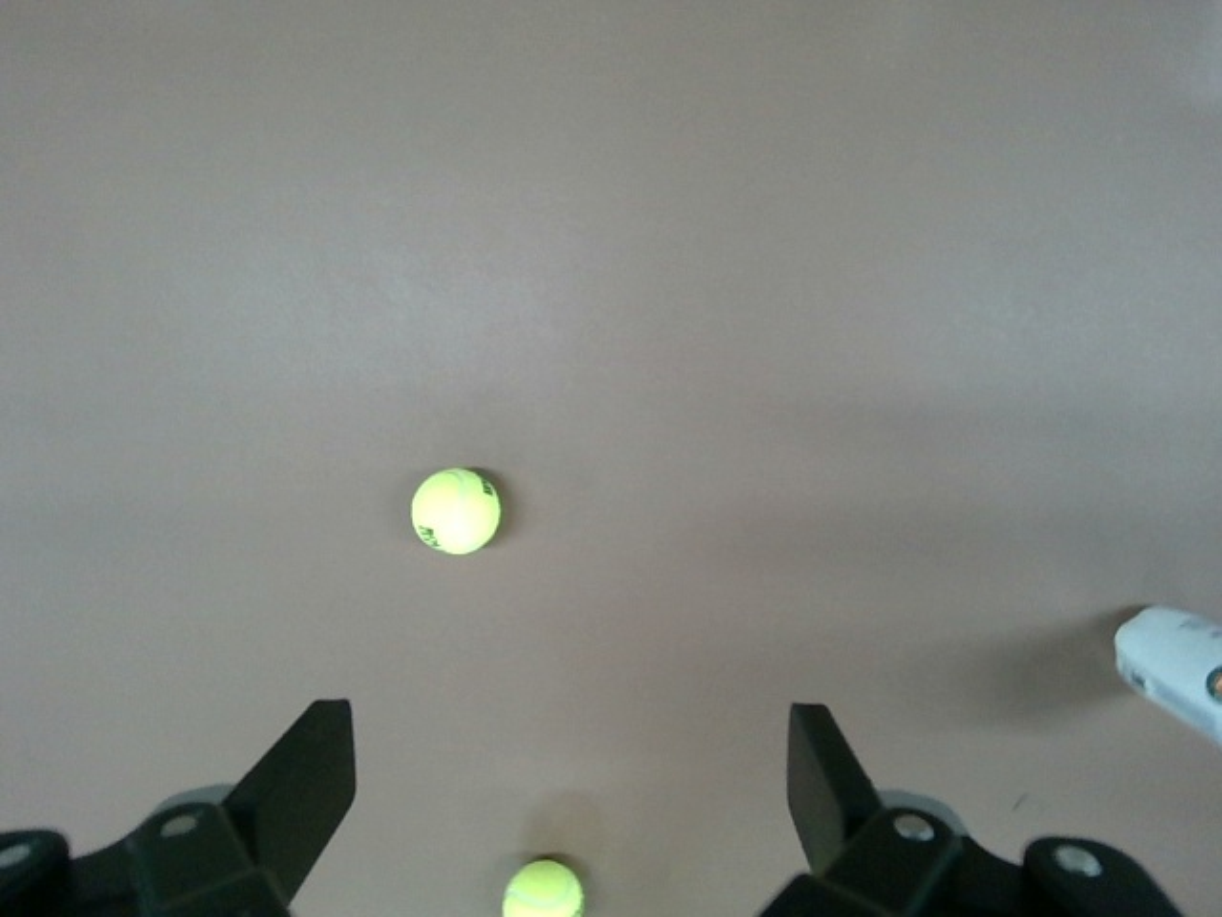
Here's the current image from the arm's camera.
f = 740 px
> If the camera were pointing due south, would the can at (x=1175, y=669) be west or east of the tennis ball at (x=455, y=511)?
West
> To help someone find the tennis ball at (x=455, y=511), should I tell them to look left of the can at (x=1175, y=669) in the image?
Yes
